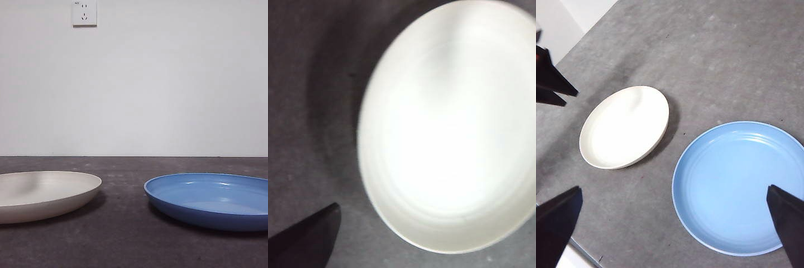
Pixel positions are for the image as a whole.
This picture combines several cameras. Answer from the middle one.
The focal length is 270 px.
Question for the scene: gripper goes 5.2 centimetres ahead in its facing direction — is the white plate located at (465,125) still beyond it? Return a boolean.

true

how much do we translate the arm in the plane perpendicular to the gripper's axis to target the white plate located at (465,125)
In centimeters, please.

2.0 to the right, 0.2 up

